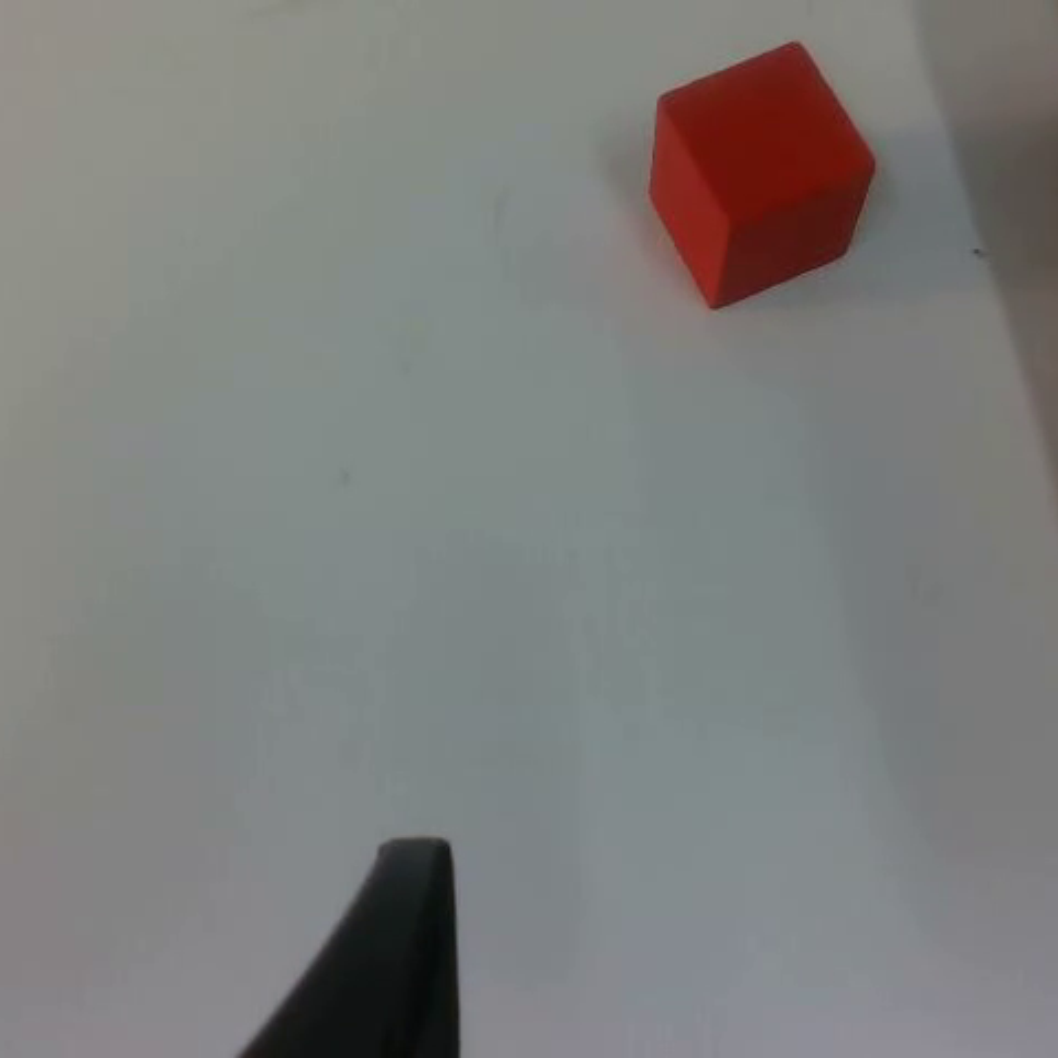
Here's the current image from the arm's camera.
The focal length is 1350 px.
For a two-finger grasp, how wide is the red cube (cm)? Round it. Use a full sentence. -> The red cube measures 7 centimetres across.
